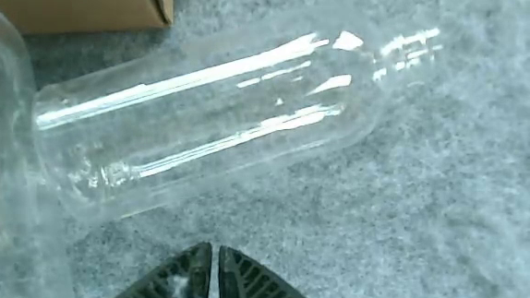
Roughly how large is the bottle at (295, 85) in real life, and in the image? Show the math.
True span: about 14.1 cm
Opposite edges: (43, 165), (439, 40)
Span in the image = sqrt((439 - 43)^2 + (165 - 40)^2) = 415 px
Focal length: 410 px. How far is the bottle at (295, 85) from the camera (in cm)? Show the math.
Distance from the camera = focal length * true span / span in the image = 410 * 14.1 / 415 = 13.9 cm
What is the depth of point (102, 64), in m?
0.147
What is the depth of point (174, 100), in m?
0.144
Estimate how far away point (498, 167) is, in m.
0.135
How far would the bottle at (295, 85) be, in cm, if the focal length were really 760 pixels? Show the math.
Distance from the camera = focal length * true span / span in the image = 760 * 14.1 / 415 = 25.8 cm
